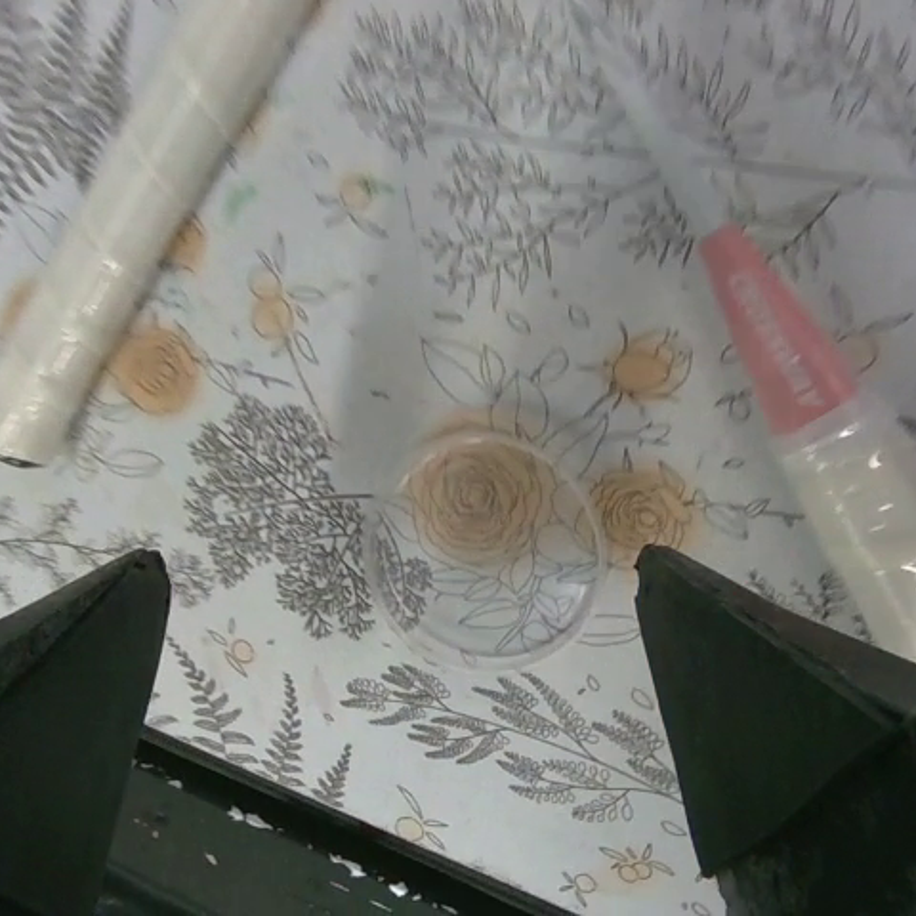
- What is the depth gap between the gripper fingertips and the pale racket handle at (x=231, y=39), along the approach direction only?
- I'd say 14.0 cm.
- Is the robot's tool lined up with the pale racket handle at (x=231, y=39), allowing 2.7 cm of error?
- No.
